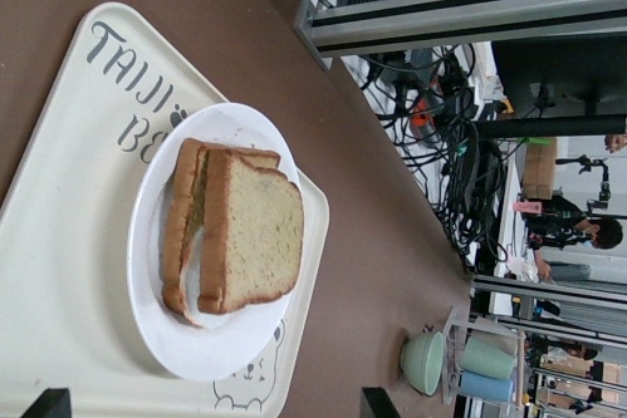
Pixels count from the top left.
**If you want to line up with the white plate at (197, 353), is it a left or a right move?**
I'm going with left.

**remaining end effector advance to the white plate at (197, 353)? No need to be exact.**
Close to 24 cm.

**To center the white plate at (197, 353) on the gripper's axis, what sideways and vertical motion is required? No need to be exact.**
It's 3 cm to the left and 8 cm down in the gripper's frame.

